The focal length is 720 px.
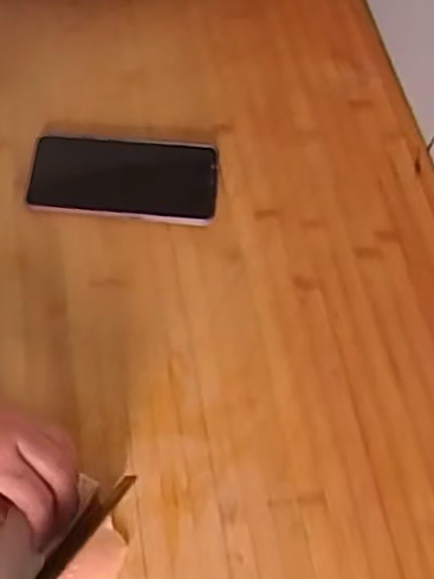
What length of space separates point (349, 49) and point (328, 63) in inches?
1.26

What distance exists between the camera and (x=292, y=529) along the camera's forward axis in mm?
538

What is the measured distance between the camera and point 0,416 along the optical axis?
45.1 cm

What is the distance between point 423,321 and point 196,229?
0.19 meters

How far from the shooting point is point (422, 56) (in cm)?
69.7

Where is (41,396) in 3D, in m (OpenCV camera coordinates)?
(-0.136, 0.081, 0.562)

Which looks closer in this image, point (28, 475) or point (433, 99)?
point (28, 475)

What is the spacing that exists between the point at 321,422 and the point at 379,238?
165 millimetres

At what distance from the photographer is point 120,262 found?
593mm

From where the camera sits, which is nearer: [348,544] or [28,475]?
[28,475]

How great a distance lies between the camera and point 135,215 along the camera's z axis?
0.61 metres

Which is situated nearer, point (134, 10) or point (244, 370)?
point (244, 370)

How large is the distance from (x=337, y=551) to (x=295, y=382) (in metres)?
0.11

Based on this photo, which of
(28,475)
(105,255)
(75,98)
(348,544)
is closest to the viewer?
(28,475)

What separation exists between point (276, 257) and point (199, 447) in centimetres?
16.5

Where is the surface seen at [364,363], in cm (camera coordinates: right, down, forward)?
(11.0, 5.2, 58.3)

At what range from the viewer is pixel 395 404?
573mm

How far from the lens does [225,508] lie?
0.54 m

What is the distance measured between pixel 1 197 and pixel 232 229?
20.6 centimetres

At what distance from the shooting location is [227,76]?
66.5 cm

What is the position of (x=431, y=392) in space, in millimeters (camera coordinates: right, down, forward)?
(156, 72, 579)

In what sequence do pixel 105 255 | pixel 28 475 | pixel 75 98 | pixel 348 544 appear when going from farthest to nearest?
1. pixel 75 98
2. pixel 105 255
3. pixel 348 544
4. pixel 28 475

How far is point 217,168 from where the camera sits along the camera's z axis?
2.079ft
